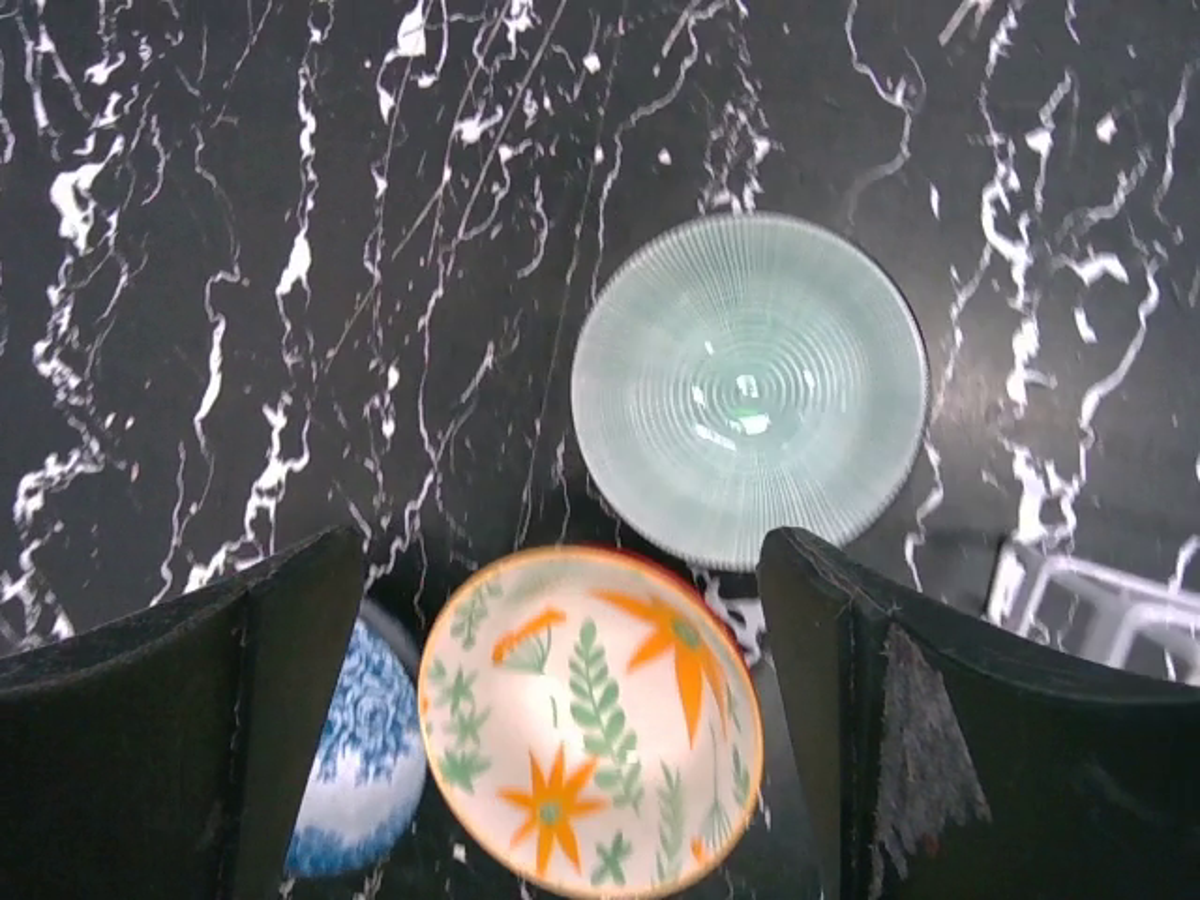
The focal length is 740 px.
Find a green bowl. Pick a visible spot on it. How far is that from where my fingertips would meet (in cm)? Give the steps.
Where the fingertips would meet: at (561, 540), depth: about 14.9 cm
Green bowl: at (752, 370), depth: about 26.2 cm
Forward = object depth - fingertip depth = 26.2 - 14.9 = 11.3 cm
Right of the fingertips: about 6.2 cm
Down from the fingertips: about -4.7 cm
Straight-line distance = sqrt(forward^2 + right^2 + down^2) = sqrt(11.3^2 + 6.2^2 + (-4.7)^2) = 13.7 cm
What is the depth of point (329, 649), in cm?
12.8
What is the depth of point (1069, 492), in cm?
26.6
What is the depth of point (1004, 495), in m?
0.27
